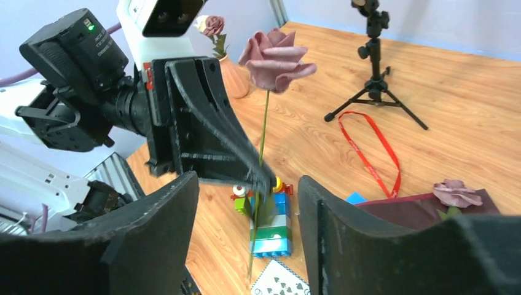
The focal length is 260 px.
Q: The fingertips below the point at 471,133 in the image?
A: yes
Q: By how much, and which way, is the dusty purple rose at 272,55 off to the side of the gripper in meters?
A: right 0.015
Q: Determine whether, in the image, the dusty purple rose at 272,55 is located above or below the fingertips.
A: above
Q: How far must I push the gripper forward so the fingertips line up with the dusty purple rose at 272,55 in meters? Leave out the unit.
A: 0.072
